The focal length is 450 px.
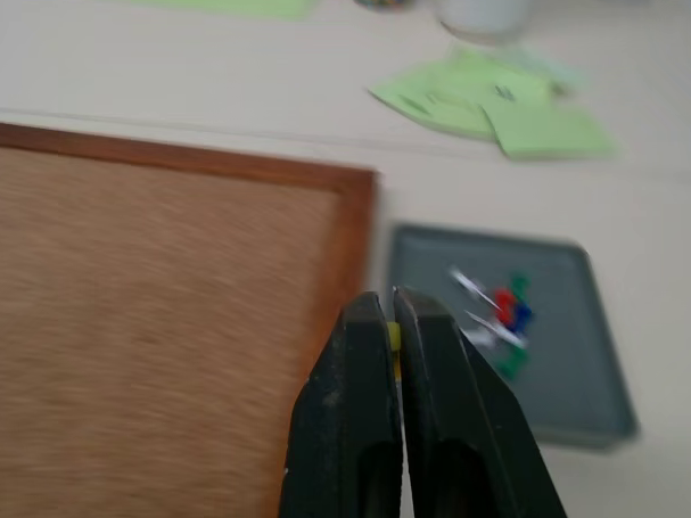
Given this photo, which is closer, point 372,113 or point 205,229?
point 205,229

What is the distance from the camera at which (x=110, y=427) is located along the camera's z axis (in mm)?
144

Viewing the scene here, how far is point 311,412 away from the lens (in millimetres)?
65

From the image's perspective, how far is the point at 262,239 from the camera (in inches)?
7.95

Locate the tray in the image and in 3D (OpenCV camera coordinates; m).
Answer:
[577, 378], at (0.091, 0.047, 0.175)

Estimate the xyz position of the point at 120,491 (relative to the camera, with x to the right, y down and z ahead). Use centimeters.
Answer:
(-6.7, 6.9, 13.3)

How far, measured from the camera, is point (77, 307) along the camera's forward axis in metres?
0.173

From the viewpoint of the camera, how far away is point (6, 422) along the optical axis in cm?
14.3

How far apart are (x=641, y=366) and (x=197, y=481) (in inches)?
6.91

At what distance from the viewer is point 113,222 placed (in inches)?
8.05

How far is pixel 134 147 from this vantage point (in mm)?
238

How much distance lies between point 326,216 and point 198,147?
0.085m

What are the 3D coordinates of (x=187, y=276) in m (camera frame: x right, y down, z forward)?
(-0.066, 0.007, 0.186)

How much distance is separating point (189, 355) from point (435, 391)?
122mm

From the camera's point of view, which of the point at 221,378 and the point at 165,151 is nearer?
the point at 221,378

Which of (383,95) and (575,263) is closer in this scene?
(575,263)

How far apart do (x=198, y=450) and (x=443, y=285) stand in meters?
0.120

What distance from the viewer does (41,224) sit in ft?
0.661
